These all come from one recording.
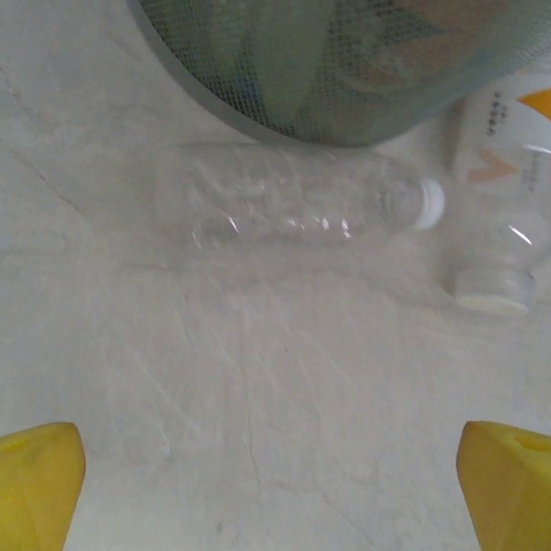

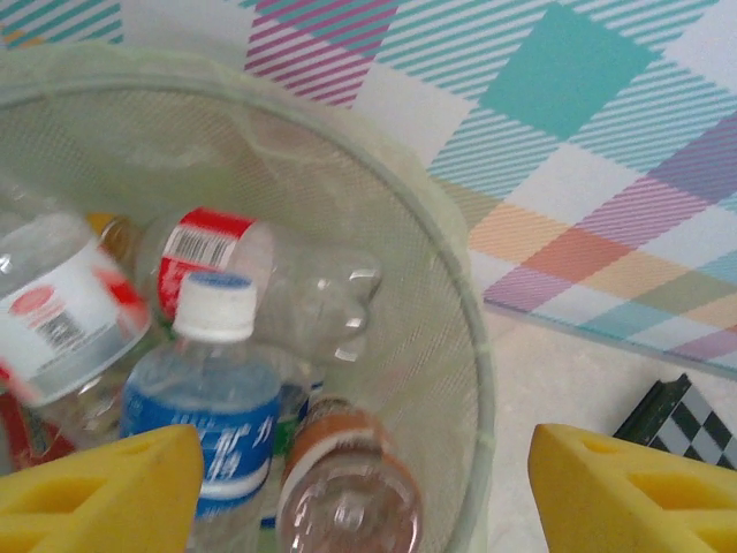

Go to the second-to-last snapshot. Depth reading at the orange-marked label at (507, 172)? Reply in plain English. The range from the camera to the orange-marked label at (507, 172) is 10.0 inches.
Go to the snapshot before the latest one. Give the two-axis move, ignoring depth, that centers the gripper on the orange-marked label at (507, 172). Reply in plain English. In the plane perpendicular to the gripper's axis, the tool must move to align with the orange-marked label at (507, 172) by 5.4 inches to the right and 0.6 inches up.
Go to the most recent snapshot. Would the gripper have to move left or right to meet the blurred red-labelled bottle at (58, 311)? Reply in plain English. With the gripper as reference, the blurred red-labelled bottle at (58, 311) sits to the left.
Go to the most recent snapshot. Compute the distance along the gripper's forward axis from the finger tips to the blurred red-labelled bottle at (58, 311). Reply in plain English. Projected onto the approach axis, the distance from the fingertips to the blurred red-labelled bottle at (58, 311) comes to 3.1 inches.
